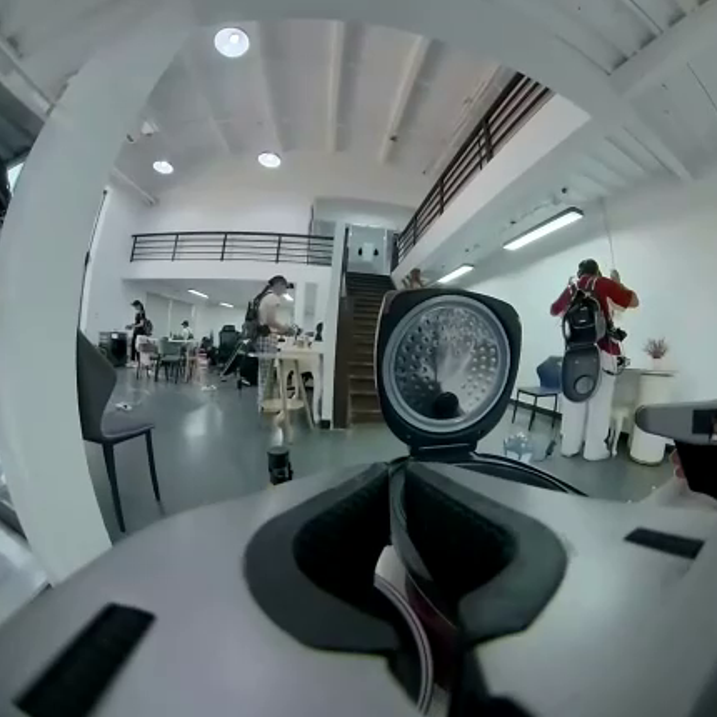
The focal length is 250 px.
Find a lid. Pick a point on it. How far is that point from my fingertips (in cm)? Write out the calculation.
Where the fingertips would meet: at (411, 457), depth ≈ 11.0 cm
Lid: at (447, 362), depth ≈ 41.8 cm
Ahead = object depth - fingertip depth = 41.8 - 11.0 = 30.8 cm
Right of the fingertips ≈ 8.2 cm
Down from the fingertips ≈ -1.8 cm
Distance = √(ahead² + right² + down²) = √(30.8² + 8.2² + (-1.8)²) = 31.9 cm
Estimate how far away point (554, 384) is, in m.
2.566
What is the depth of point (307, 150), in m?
5.128
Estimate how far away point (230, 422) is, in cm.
216.9
